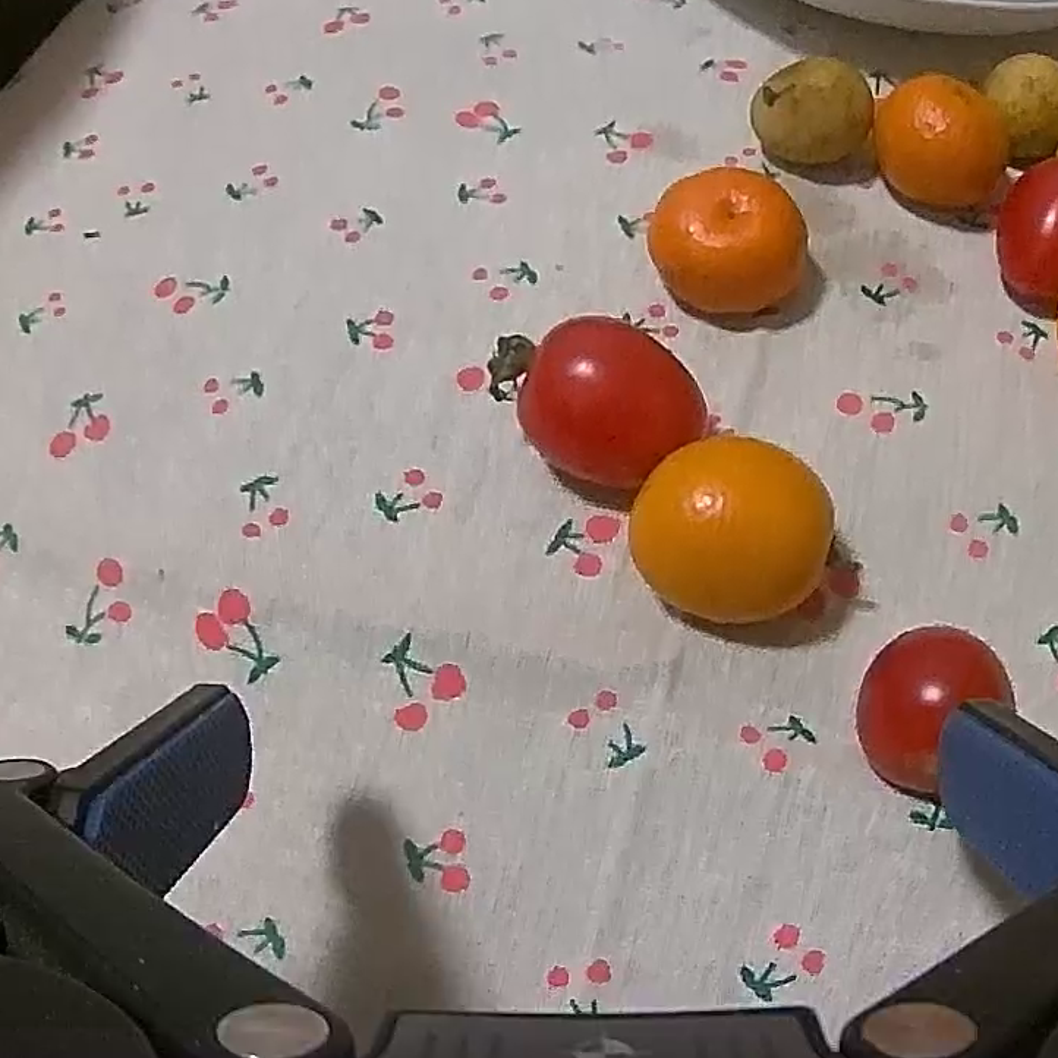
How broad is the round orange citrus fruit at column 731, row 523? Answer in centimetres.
3.5

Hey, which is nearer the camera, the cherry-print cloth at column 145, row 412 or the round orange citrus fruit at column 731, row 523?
round orange citrus fruit

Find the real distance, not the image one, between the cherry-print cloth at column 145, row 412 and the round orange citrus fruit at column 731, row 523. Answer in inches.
5.2

